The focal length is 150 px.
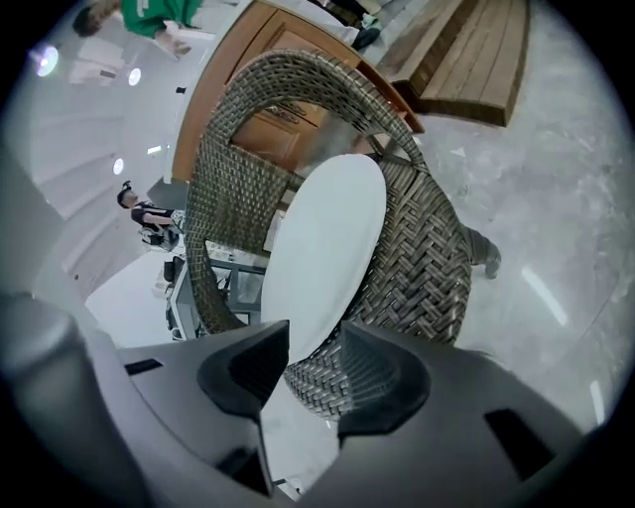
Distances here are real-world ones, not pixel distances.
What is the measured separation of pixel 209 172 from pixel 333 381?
48.9cm

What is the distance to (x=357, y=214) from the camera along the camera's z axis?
0.17 metres

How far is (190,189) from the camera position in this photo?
0.33 metres

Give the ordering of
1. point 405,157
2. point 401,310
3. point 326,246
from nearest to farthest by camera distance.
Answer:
point 401,310 → point 405,157 → point 326,246

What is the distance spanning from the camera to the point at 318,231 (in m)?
0.22

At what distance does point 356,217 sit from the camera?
0.17m

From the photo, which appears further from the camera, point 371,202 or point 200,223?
point 200,223

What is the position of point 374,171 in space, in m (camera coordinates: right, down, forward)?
(0.065, -0.091, 0.152)

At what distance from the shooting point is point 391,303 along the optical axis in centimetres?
11.7

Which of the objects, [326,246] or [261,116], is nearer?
[326,246]

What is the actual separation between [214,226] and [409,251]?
44.8 centimetres

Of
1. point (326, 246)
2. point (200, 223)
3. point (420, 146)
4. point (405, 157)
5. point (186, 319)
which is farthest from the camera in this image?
point (186, 319)

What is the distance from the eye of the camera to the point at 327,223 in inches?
8.23

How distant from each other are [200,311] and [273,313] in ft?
0.69

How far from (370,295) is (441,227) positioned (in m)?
0.08

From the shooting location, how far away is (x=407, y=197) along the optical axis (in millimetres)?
125

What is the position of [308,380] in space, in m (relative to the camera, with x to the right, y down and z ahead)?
(-0.012, 0.183, 0.174)

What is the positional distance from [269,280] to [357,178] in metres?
0.30

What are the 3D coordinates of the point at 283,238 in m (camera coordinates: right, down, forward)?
(-0.076, -0.029, 0.339)

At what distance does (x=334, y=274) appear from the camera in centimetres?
17.8

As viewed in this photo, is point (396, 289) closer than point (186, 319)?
Yes

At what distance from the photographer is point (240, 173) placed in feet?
1.04

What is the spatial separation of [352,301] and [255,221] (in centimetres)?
34.1
